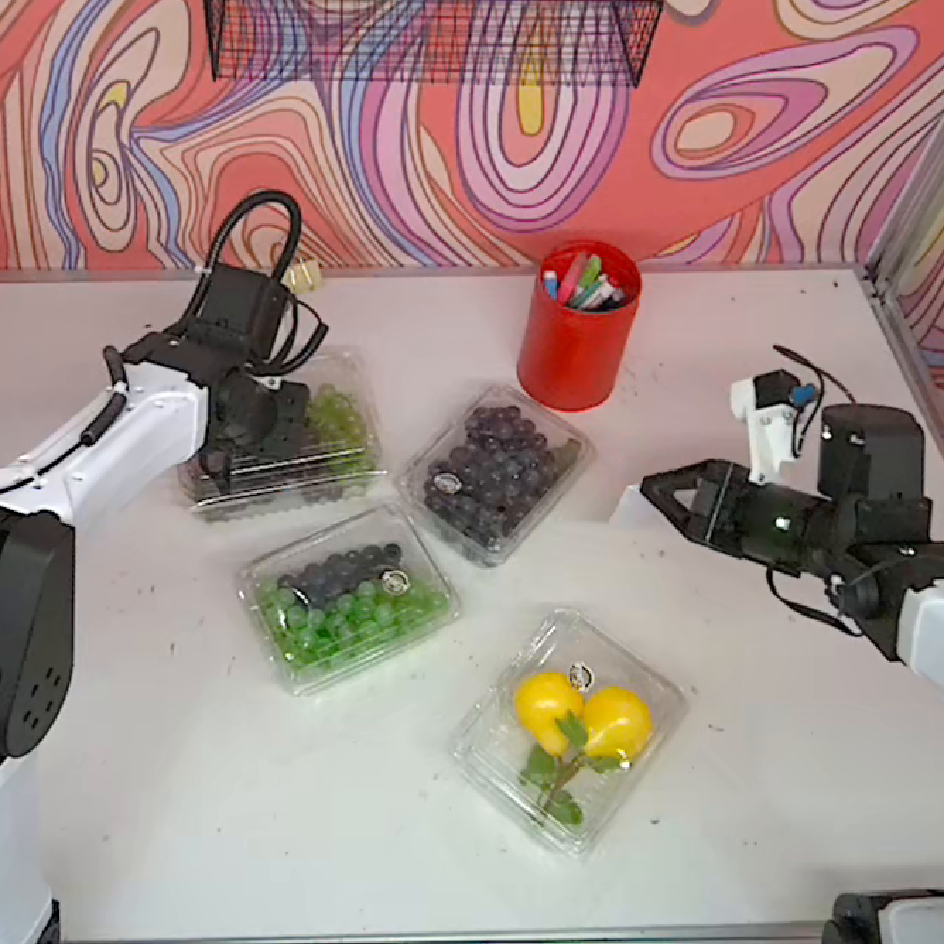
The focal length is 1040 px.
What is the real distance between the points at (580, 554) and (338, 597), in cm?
24.6
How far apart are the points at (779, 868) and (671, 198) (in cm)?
69.9
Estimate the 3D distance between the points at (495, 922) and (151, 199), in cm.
81.0
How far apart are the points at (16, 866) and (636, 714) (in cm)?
49.0
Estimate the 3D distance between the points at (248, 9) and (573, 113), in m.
0.360
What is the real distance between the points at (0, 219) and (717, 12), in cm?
80.9
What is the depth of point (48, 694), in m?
0.540
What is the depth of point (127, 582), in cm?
97.2
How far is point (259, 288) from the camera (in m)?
0.780
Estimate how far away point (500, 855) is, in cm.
83.0
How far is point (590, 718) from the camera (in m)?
0.845
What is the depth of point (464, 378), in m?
1.121
